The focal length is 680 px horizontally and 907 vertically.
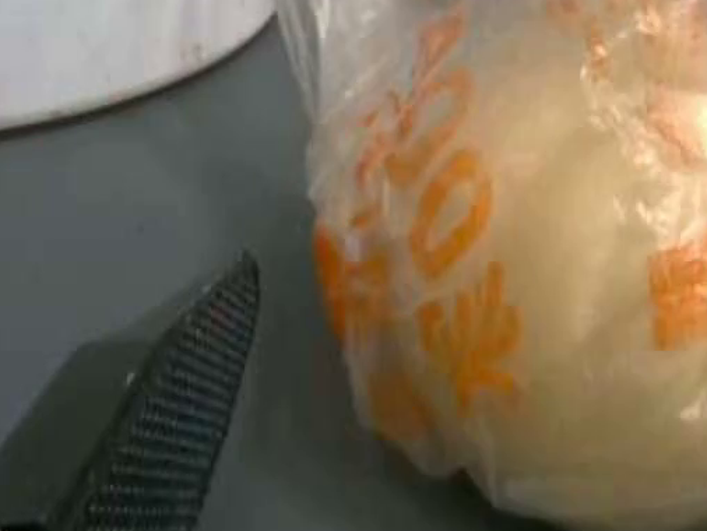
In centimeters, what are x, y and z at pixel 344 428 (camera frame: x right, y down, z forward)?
(-0.1, 1.9, 11.2)

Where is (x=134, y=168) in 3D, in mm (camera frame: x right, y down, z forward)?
(-50, -18, 172)

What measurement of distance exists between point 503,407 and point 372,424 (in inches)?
0.94

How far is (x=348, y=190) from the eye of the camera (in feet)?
0.345

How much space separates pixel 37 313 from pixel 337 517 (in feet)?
0.223

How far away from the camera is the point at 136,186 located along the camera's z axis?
166 mm

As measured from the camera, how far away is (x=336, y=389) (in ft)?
0.386

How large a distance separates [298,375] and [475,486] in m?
0.035

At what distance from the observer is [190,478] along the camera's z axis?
98 mm

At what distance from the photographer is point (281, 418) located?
11.4 cm

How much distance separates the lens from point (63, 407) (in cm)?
8.9

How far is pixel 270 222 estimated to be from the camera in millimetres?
154

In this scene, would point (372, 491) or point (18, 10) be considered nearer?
point (372, 491)

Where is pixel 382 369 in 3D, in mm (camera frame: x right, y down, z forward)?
(5, 11, 99)

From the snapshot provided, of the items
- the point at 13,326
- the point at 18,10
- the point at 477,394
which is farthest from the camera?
the point at 18,10

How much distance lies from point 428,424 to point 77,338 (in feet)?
0.222

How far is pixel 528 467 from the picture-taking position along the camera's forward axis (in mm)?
87

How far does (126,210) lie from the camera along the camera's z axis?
6.25 inches

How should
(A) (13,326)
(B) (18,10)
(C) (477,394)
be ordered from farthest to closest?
(B) (18,10), (A) (13,326), (C) (477,394)

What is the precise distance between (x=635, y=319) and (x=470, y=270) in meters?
0.022

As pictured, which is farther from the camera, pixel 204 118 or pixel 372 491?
pixel 204 118

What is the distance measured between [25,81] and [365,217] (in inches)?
4.46

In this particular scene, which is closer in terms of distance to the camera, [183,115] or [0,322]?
[0,322]
